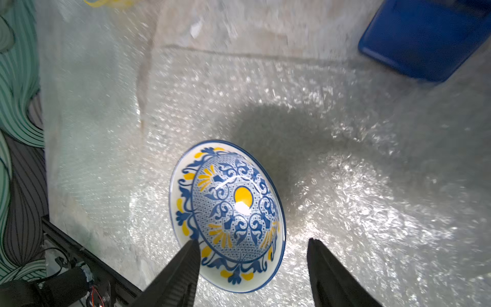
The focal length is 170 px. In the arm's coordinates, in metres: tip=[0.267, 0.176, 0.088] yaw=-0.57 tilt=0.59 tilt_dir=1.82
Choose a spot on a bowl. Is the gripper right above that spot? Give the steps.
Bowl: at (225, 209)
Spot straight below the gripper: (289, 198)
Error right in the image ≈ -0.061 m
Error up in the image ≈ -0.013 m
Image right, in the arm's axes = (cos(yaw), sin(yaw)) = (cos(-0.57), sin(-0.57)) = (0.842, -0.540)
Image up, in the arm's axes = (-sin(yaw), cos(yaw)) = (0.540, 0.842)
Move = error right × image right + error up × image up = -0.061 × (0.842, -0.540) + (-0.013) × (0.540, 0.842) = (-0.058, 0.022) m
Target = tip + move = (0.267, 0.176) + (-0.058, 0.022) = (0.209, 0.198) m
Distance to move = √((-0.058)² + 0.022²) = 0.062 m
Lined up (within 0.02 m)? 0.062 ≥ 0.02, so no
